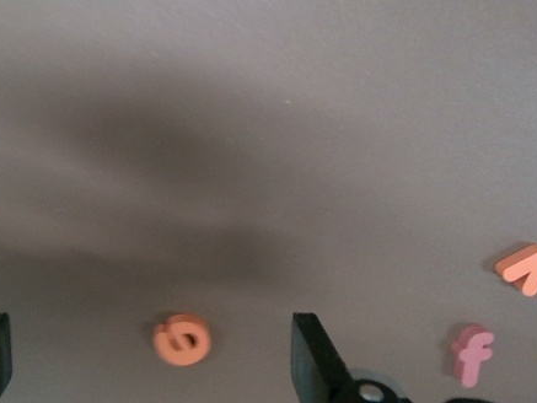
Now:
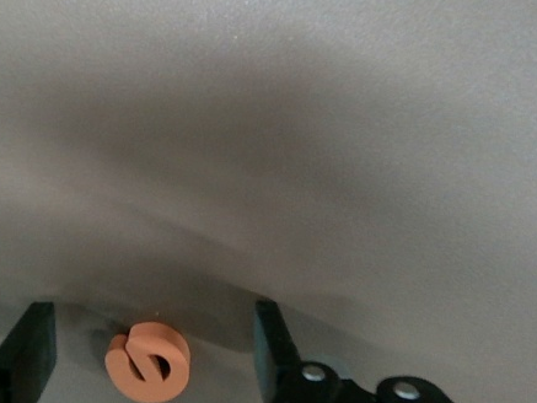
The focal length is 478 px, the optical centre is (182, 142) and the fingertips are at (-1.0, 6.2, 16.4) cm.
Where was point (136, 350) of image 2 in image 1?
[174, 332]
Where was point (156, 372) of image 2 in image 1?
[187, 345]
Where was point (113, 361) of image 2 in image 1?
[158, 340]
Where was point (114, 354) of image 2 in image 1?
[160, 335]
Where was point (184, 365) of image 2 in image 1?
[206, 339]
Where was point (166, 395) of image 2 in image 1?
[195, 358]
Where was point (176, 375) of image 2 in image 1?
[200, 345]
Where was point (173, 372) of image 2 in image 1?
[199, 344]
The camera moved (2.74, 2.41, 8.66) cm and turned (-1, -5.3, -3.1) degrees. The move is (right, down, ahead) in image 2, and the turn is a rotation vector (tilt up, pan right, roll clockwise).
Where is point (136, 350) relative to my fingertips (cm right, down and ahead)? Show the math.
Match in image 1: (174, 332)
Lens distortion: small
With the camera's turn undone = (174, 332) rotated by (1, 5.3, 3.1) degrees = (208, 323)
Shift in x = 208 − 136 = 72 px
Pixels from centre = 208 − 182 = 26 px
Depth = (focal length × move right − pixels from centre × move ahead) / shift = (478 × 2.74 − 26 × 8.66) / 72 = (1309.72 − 225.16) / 72 = 1084.56 / 72 = 15.1 cm
Right of the camera = (x − centre x) × depth / focal length = (136 − 182) × 15.1 / 478 = -1.5 cm
Down from the camera = (y − centre y) × depth / focal length = (350 − 142) × 15.1 / 478 = 6.6 cm
From the fingertips = (right, down, depth) − fingertips = (-1.5, 6.6, 15.1) − (-1.0, 6.2, 16.4) = (-0.5, 0.4, -1.3) cm
Is that point where the fingertips would close? yes
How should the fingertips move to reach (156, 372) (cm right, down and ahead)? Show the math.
Match in image 1: (187, 345)
Lens distortion: small
With the camera's turn undone = (187, 345) rotated by (1, 5.3, 3.1) degrees = (220, 337)
Shift in x = 220 − 156 = 64 px
Pixels from centre = 220 − 182 = 38 px
Depth = (focal length × move right − pixels from centre × move ahead) / shift = (478 × 2.74 − 38 × 8.66) / 64 = (1309.72 − 329.08) / 64 = 980.64 / 64 = 15.3 cm
Right of the camera = (x − centre x) × depth / focal length = (156 − 182) × 15.3 / 478 = -0.8 cm
Down from the camera = (y − centre y) × depth / focal length = (372 − 142) × 15.3 / 478 = 7.4 cm
From the fingertips = (right, down, depth) − fingertips = (-0.8, 7.4, 15.3) − (-1.0, 6.2, 16.4) = (0.2, 1.2, -1.1) cm
Is that point where the fingertips would close? maybe
